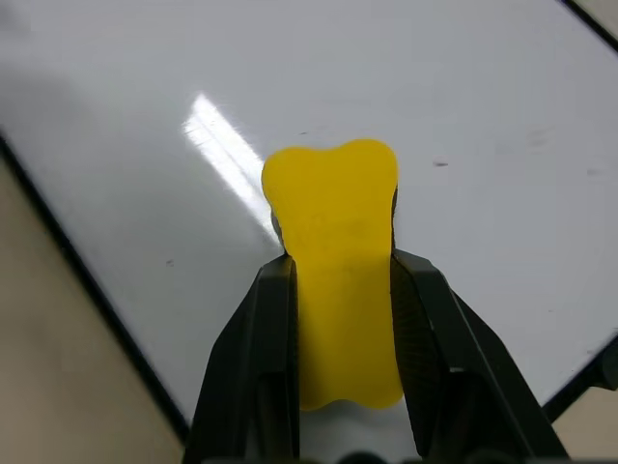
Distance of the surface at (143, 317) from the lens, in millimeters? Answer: 109
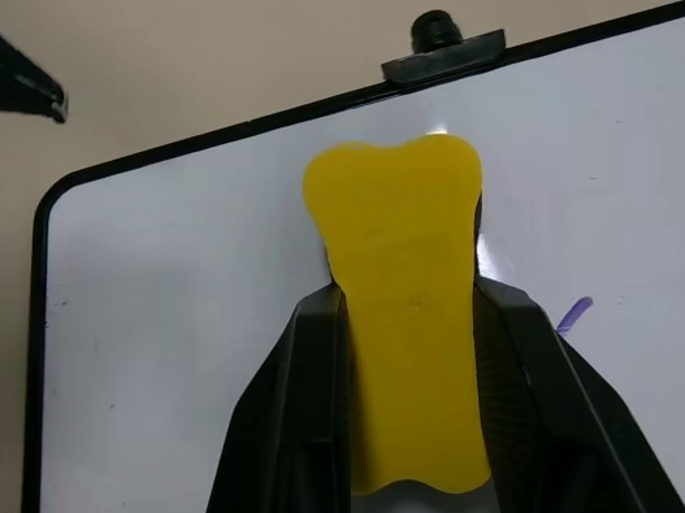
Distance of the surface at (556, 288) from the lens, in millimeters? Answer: 109
